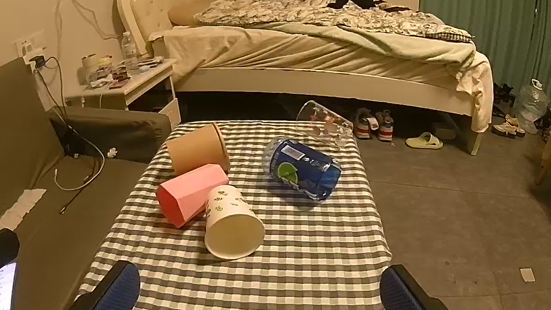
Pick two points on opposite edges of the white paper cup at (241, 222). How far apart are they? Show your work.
Real span ≈ 6.6 cm
Edge pixels: (206, 221), (262, 223)
Span in the image = √((262 − 206)² + (223 − 221)²) = 56 px
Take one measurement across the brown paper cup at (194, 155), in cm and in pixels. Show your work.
Real span ≈ 8.6 cm
Edge pixels: (172, 162), (224, 146)
Span in the image = √((224 − 172)² + (162 − 146)²) = 54 px
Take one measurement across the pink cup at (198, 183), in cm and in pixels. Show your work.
Real span ≈ 10.8 cm
Edge pixels: (162, 212), (220, 167)
Span in the image = √((220 − 162)² + (212 − 167)²) = 73 px
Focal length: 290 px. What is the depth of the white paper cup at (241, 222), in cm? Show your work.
Depth = focal length × real span ÷ span in the image = 290 × 6.6 ÷ 56 = 34.2 cm
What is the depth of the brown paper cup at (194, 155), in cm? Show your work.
Depth = focal length × real span ÷ span in the image = 290 × 8.6 ÷ 54 = 46.2 cm
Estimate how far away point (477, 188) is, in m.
1.191
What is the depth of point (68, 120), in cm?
91.4
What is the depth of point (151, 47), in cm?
150.6
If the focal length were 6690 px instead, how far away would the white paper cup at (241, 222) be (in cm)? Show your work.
Depth = focal length × real span ÷ span in the image = 6690 × 6.6 ÷ 56 = 788.5 cm
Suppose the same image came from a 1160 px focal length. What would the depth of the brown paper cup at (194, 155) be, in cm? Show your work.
Depth = focal length × real span ÷ span in the image = 1160 × 8.6 ÷ 54 = 184.7 cm
